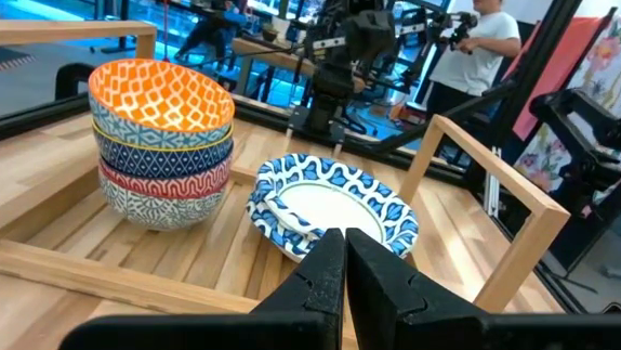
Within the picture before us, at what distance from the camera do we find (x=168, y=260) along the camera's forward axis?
1.044 feet

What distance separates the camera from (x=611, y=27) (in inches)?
116.65

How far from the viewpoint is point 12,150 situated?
0.40 meters

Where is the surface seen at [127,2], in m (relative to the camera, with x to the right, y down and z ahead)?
(-2.246, -2.106, 4.303)

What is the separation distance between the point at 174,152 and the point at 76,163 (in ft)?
0.59

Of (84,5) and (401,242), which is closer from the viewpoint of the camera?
(401,242)

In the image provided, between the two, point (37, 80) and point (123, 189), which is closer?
point (123, 189)

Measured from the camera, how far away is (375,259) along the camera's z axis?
0.08m

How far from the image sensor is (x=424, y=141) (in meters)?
0.47

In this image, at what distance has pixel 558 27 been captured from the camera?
24.91 inches

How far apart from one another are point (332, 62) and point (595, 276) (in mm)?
3395

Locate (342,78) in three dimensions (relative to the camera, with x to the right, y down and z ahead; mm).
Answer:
(62, -187, 686)

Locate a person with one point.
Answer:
(487, 39)

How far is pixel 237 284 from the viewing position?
31.4cm

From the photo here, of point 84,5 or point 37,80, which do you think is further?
point 84,5

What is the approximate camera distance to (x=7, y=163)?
1.243ft

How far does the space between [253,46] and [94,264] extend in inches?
74.79

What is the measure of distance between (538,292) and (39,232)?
0.57 metres
